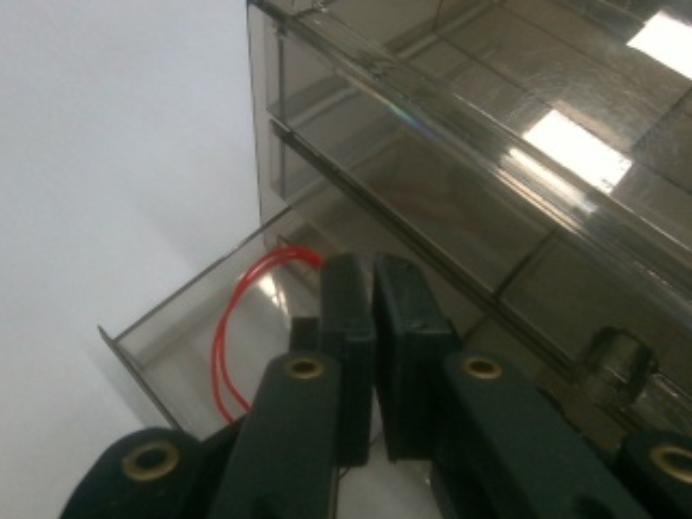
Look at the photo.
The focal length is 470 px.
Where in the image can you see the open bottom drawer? column 189, row 347
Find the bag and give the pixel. not visible
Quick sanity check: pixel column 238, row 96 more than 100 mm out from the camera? yes
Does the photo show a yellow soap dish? no
